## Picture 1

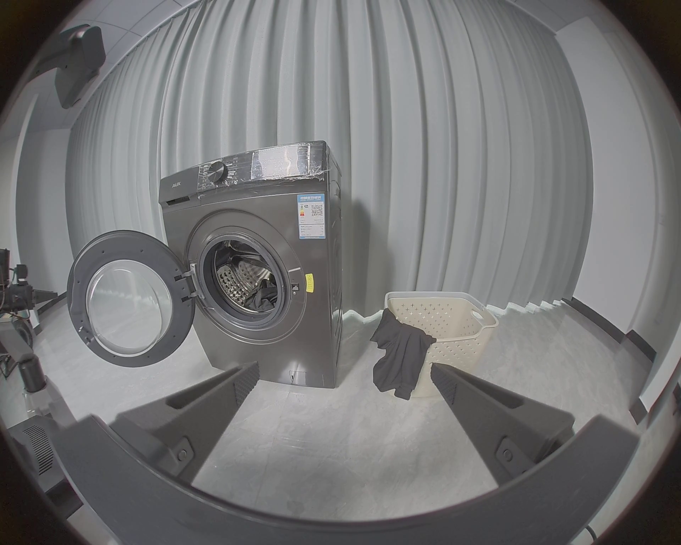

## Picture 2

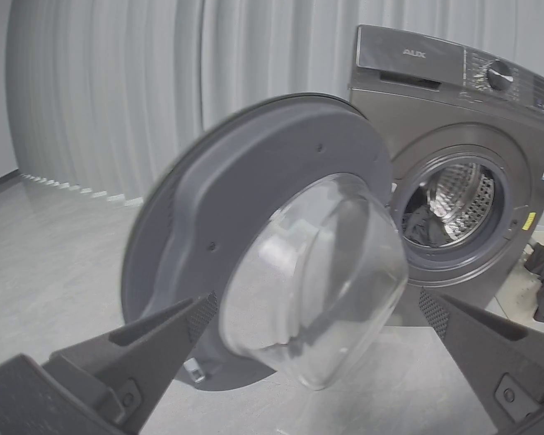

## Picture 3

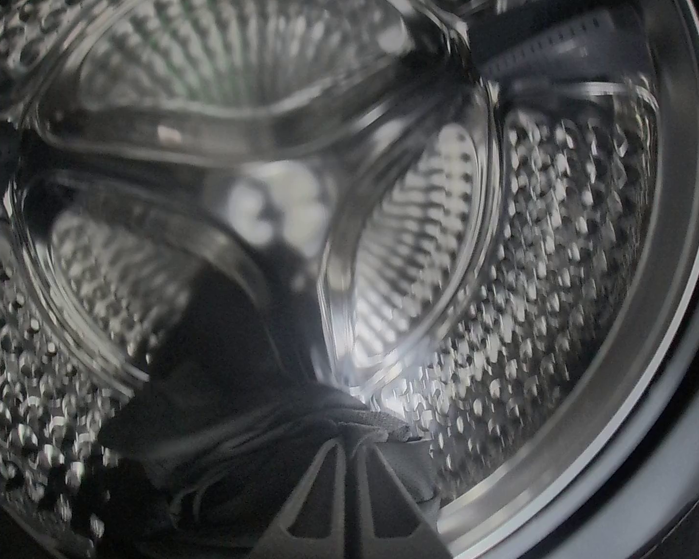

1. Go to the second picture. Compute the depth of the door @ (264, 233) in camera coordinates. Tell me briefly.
About 0.19 m.
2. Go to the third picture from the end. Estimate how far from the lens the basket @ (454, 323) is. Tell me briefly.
Somewhere near 0.73 m.
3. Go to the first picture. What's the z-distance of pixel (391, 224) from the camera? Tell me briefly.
Estimated at 1.02 m.
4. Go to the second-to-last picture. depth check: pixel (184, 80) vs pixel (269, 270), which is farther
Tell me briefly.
That would be pixel (184, 80).
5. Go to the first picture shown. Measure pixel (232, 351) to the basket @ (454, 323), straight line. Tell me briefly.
About 0.96 m, straight-line.
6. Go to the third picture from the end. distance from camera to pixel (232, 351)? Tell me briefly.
I'd say 0.64 m.
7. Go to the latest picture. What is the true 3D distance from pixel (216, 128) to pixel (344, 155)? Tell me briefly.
Around 0.10 m, point to point.
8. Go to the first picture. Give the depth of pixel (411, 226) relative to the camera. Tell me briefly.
0.95 m or so.
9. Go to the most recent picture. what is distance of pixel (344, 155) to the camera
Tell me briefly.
0.20 m, roughly.
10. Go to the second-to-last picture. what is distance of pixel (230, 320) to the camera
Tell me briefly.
Looks like 0.21 m.
